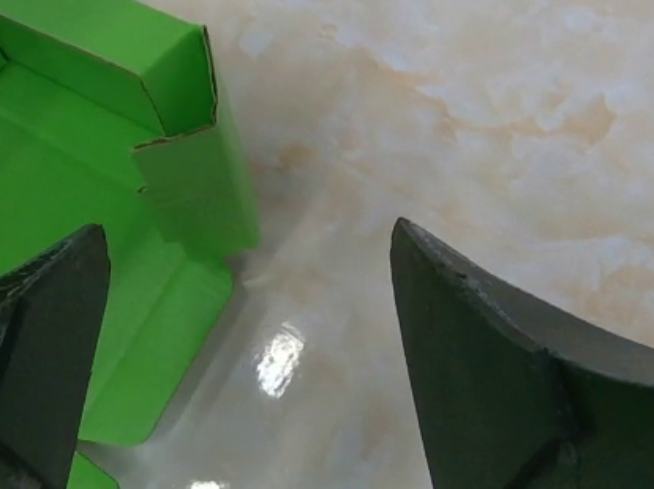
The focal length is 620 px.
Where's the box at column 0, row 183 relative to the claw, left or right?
Looks like left.
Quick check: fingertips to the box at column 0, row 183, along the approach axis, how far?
Roughly 6.4 centimetres ahead of the tips.
